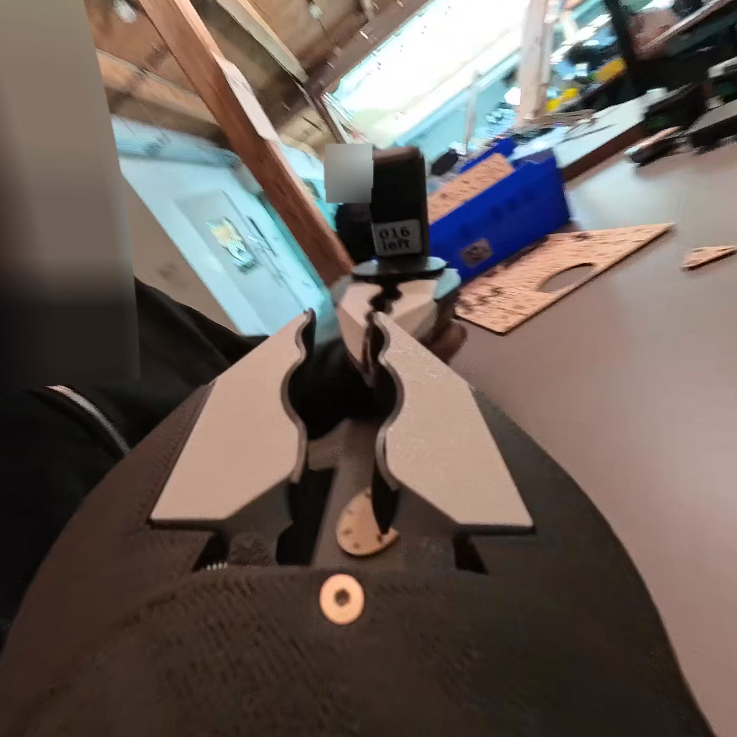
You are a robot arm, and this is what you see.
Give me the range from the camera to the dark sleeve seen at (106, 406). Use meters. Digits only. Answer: 0.259
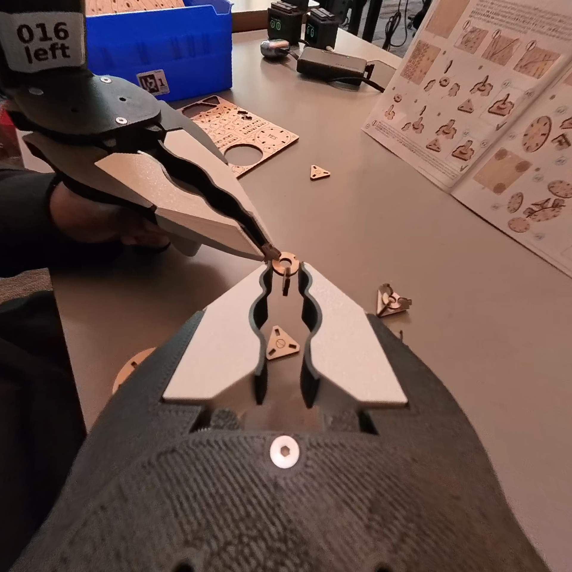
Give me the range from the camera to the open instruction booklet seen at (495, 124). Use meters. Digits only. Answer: 0.269
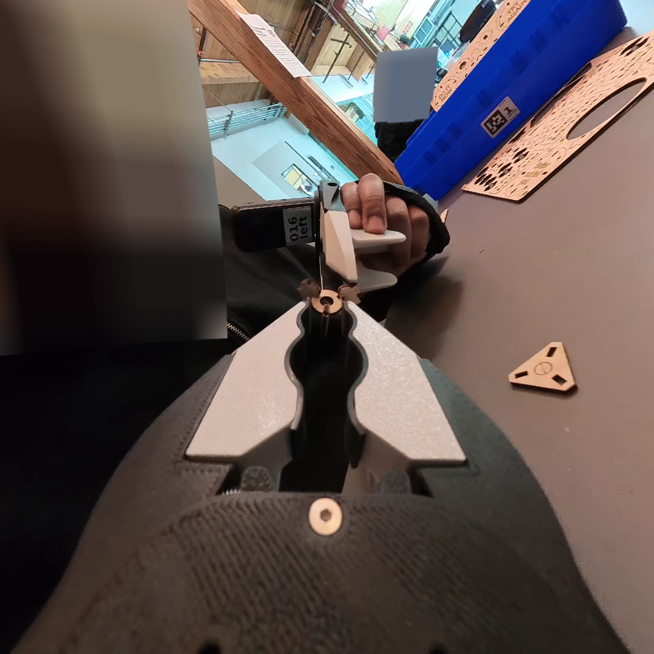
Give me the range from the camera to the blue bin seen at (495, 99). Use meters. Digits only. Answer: 0.382
